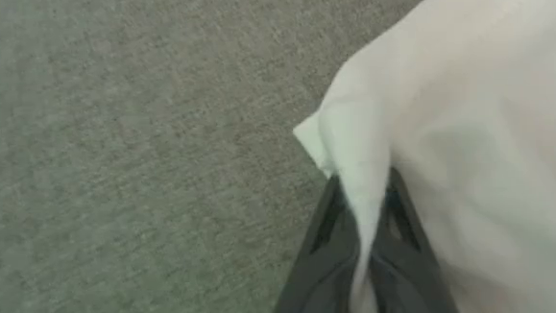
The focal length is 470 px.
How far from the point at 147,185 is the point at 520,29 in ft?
0.344

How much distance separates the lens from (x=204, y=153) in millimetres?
119

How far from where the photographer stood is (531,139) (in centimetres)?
10.8

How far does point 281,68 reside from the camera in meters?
0.123

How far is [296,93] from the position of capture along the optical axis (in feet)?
0.393

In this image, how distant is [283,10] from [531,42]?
0.070 m

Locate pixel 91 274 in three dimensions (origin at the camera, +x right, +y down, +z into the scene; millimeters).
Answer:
(-38, 24, 113)

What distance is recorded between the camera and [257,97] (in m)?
0.122

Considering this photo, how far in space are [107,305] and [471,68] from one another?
99 mm

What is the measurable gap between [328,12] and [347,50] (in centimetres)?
1.4

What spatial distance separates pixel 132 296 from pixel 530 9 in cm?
12.3

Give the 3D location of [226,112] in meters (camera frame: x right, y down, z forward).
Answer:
(-0.012, -0.011, 0.122)

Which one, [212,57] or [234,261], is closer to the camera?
[234,261]

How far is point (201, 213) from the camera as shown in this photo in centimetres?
11.3

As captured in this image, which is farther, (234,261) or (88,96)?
(88,96)

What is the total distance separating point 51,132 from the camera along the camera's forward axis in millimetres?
130

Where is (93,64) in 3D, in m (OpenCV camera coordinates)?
(-0.047, -0.024, 0.135)

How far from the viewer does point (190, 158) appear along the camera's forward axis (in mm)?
119

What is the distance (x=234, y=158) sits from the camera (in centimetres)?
11.7

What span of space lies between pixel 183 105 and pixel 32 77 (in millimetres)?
43
